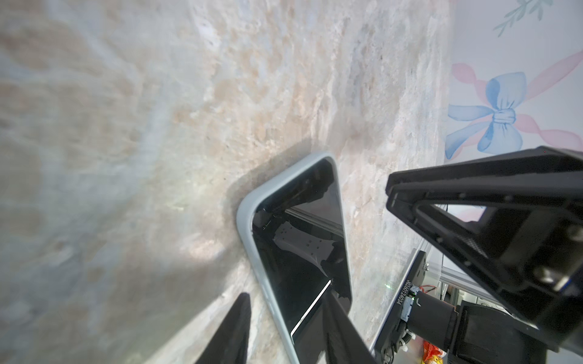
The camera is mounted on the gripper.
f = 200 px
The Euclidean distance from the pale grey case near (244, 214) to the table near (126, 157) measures 0.049 meters.
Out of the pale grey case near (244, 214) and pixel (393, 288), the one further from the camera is pixel (393, 288).
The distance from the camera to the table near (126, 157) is 0.068 meters.
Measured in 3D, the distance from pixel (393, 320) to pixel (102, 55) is 0.401 meters.
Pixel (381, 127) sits 0.196 meters from the camera.
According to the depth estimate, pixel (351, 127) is 0.160 meters from the camera.
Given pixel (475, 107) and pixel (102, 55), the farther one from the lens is pixel (475, 107).
